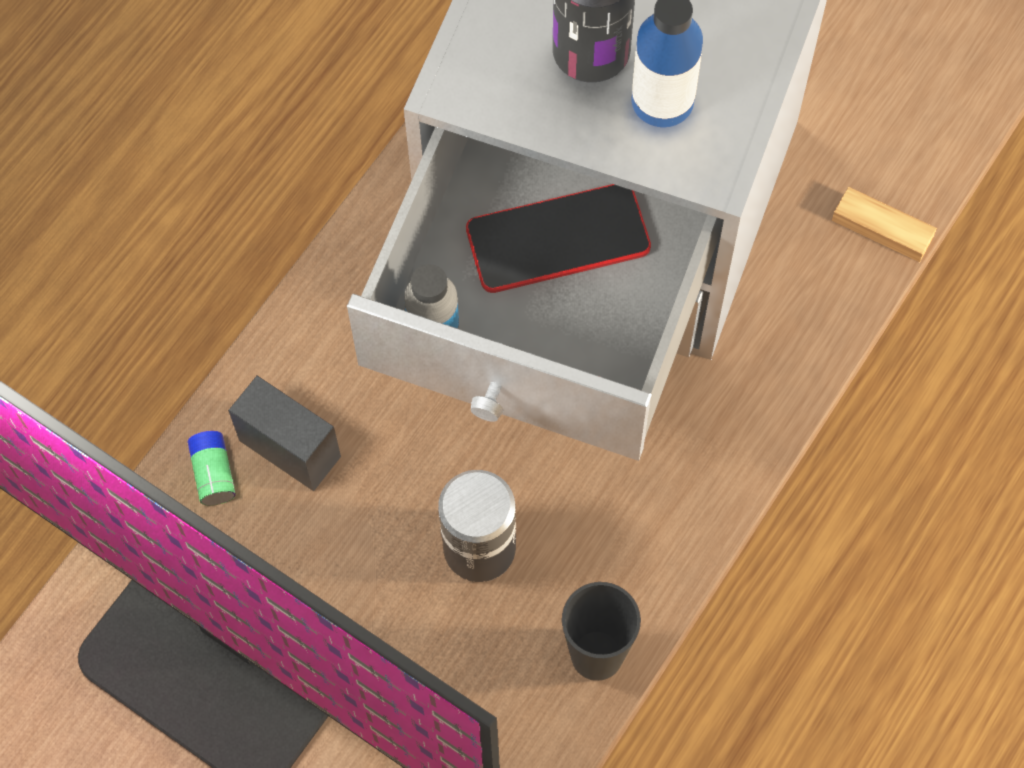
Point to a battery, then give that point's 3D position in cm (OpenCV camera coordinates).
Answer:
(211, 468), at (-27.3, 7.7, 186.7)

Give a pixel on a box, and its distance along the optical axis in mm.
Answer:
[285, 433], 1832 mm

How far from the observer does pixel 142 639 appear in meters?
1.829

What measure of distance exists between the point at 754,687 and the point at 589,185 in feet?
3.230

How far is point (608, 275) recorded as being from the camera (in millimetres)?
1804

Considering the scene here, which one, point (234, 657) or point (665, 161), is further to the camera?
point (234, 657)

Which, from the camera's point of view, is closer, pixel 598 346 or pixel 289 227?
pixel 598 346

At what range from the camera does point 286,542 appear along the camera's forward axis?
1.874 metres

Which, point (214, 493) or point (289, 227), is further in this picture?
point (289, 227)

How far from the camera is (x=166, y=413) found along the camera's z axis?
276.1 cm

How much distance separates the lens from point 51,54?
2.979 meters

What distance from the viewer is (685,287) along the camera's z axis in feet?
5.547

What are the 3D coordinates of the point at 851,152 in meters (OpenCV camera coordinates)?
(0.335, -0.228, 2.026)

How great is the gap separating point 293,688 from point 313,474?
0.762ft

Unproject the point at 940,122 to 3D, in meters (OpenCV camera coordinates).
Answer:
(0.425, -0.260, 2.039)

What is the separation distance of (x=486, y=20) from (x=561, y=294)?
245mm

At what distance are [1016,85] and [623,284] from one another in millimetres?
524

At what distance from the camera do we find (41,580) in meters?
2.671

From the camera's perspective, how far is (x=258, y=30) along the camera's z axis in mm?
2992
